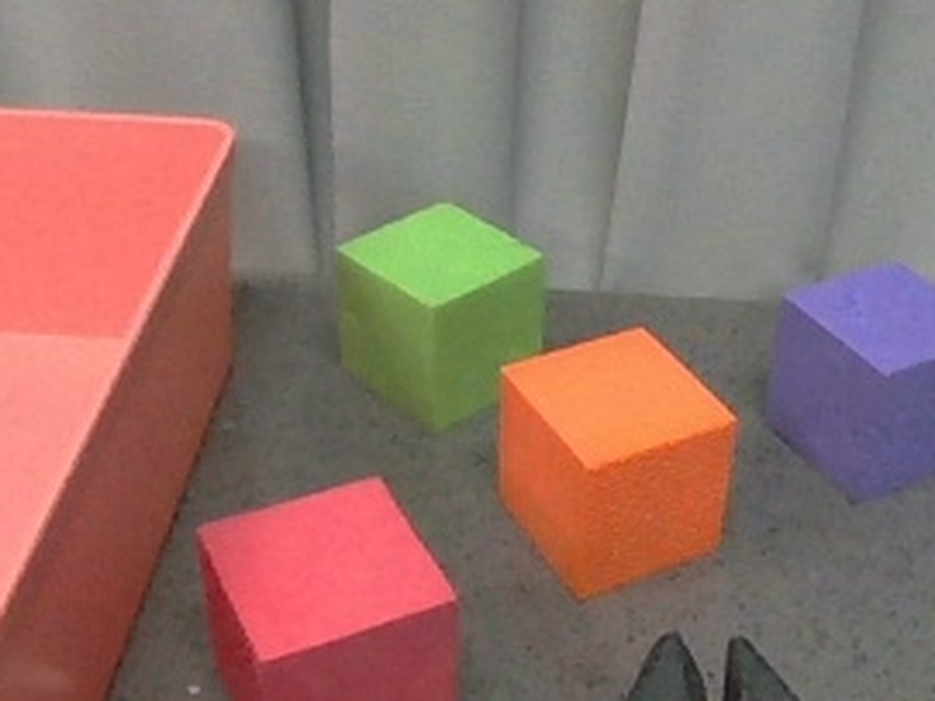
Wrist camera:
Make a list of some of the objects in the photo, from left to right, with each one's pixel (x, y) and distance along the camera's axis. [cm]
green cube: [436, 298], 52.1 cm
orange cube: [615, 461], 44.9 cm

